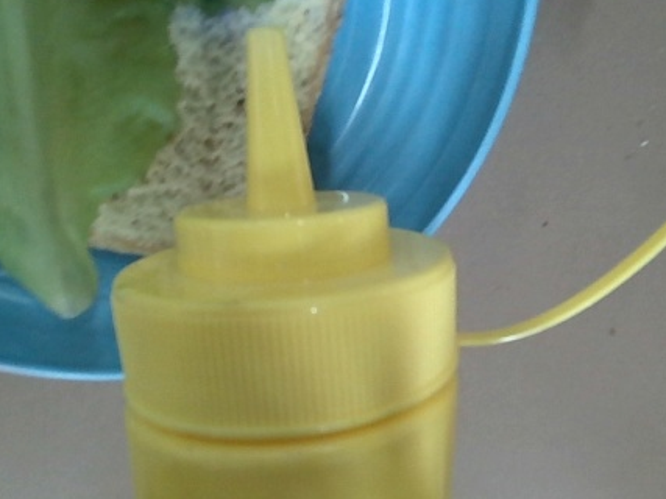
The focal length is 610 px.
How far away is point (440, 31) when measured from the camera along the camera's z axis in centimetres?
15.6

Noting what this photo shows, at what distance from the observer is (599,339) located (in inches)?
9.32

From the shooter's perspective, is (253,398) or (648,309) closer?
(253,398)

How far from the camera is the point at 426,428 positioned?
0.384 feet

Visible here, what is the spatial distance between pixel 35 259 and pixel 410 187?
0.096 meters

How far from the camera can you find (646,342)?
24.3 centimetres

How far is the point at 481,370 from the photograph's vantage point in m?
0.232

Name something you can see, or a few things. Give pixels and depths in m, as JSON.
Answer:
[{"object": "green lettuce leaf", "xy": [11, 77], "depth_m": 0.124}, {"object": "bread slice", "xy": [198, 138], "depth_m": 0.155}]

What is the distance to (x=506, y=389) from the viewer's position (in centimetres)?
24.0

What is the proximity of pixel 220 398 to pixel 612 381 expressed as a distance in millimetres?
222

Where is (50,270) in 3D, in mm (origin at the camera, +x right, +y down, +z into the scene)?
(-63, 5, 138)

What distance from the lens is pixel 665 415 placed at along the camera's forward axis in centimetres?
26.8

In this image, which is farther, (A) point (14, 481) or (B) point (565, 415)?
(B) point (565, 415)

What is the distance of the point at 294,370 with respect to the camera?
7.6 cm

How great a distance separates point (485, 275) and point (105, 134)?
0.433ft

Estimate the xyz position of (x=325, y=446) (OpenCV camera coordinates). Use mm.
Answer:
(-1, 26, 79)

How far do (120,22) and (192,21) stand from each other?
0.017 metres
